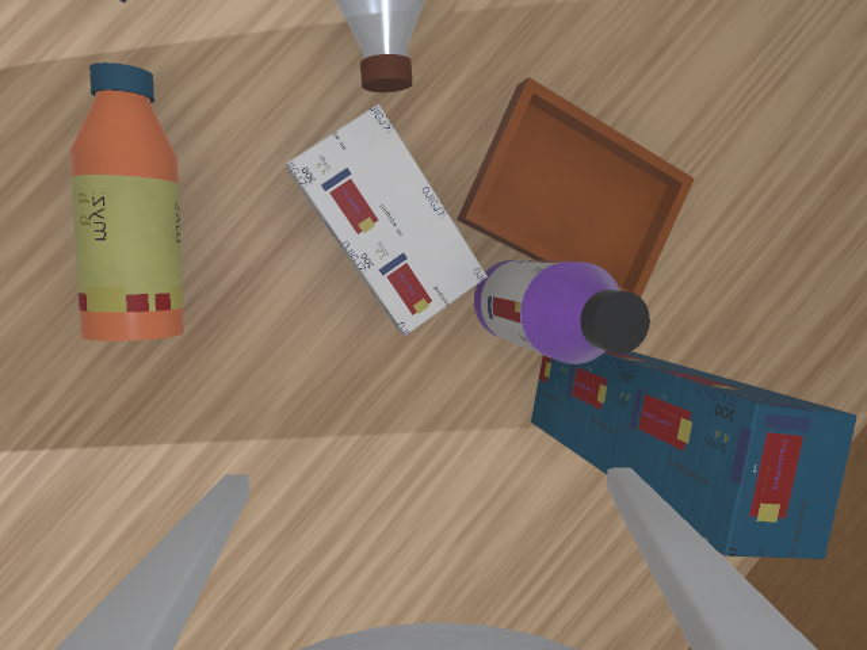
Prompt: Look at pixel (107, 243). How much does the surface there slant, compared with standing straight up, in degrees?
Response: 80

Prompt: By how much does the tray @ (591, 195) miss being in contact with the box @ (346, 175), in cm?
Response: 1.0

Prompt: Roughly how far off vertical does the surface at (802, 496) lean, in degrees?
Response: 90

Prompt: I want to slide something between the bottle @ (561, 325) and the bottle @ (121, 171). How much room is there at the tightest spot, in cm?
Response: 18.4

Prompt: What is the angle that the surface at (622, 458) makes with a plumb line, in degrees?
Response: 0

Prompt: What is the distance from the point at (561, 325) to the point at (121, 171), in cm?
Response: 23.7

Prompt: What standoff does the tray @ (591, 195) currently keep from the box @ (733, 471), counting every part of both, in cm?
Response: 3.2

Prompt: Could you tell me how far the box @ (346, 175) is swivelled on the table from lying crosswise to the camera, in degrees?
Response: 56

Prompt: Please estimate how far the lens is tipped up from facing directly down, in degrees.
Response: 16

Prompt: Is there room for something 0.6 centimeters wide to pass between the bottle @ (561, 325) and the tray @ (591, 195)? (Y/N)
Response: N

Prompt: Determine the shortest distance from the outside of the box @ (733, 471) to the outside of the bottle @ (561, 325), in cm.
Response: 1.0

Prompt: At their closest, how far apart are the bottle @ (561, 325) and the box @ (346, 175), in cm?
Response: 0.4

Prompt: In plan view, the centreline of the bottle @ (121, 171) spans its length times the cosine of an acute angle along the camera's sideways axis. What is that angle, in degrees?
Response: 89

